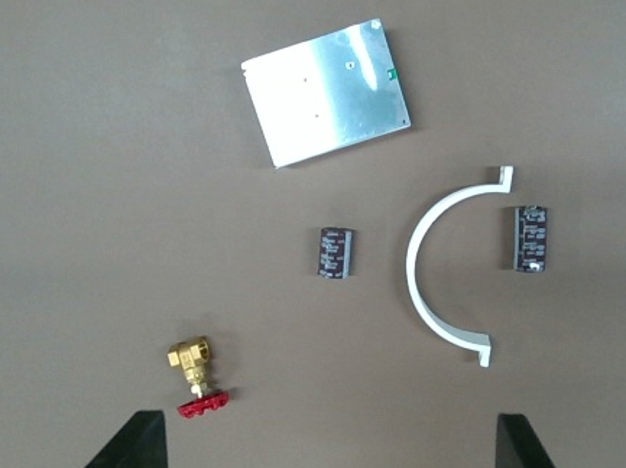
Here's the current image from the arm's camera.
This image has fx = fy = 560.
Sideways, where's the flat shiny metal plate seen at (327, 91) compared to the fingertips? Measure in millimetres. My estimate is 25 mm left.
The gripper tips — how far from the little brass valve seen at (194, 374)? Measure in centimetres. The fingertips are 44.3 cm from the little brass valve seen at (194, 374).
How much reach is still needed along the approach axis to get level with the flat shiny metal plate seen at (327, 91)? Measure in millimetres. 353 mm more.
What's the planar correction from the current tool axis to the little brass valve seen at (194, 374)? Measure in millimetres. The sideways and vertical offset from the gripper's axis to the little brass valve seen at (194, 374) is 165 mm left and 117 mm down.
